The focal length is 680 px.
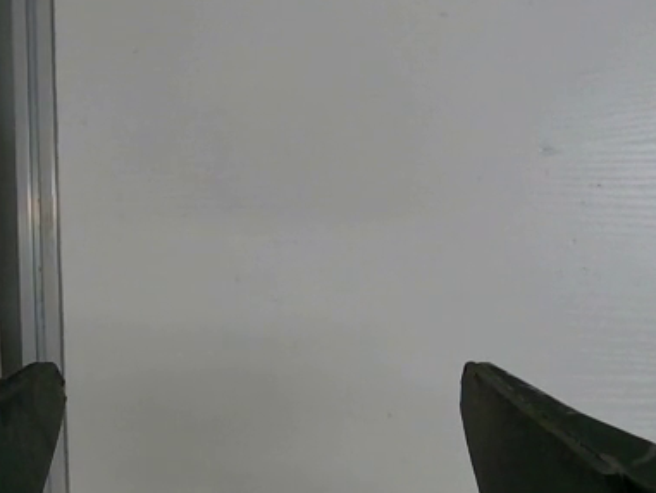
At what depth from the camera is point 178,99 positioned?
348 mm

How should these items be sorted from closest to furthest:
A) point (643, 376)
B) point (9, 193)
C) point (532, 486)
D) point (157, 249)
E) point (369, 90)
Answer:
point (532, 486) < point (643, 376) < point (369, 90) < point (157, 249) < point (9, 193)

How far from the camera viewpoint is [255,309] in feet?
1.099

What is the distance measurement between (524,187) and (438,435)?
0.391 ft

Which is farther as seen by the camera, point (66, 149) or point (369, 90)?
point (66, 149)

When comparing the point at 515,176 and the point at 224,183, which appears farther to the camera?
the point at 224,183

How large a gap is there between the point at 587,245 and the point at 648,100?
0.064 meters

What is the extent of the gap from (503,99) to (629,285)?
9.8cm

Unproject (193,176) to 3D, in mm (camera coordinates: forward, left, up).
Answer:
(345, 69, 35)

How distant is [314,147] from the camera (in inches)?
13.02

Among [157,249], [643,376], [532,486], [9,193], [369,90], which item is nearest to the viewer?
[532,486]

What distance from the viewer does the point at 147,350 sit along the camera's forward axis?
0.348 metres

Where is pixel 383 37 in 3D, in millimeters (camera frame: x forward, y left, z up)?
(324, -25, 97)

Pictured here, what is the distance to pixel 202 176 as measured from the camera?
0.344 m

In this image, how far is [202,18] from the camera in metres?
0.346

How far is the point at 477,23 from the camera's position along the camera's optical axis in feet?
1.031

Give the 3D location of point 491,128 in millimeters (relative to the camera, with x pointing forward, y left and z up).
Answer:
(312, -72, 52)

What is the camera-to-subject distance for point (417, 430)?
1.031 feet

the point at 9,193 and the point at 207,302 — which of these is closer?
the point at 207,302

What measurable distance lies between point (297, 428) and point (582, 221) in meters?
0.163

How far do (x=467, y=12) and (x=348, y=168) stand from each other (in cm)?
8.6

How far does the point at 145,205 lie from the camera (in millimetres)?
351

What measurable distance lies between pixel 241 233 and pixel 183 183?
0.041 metres
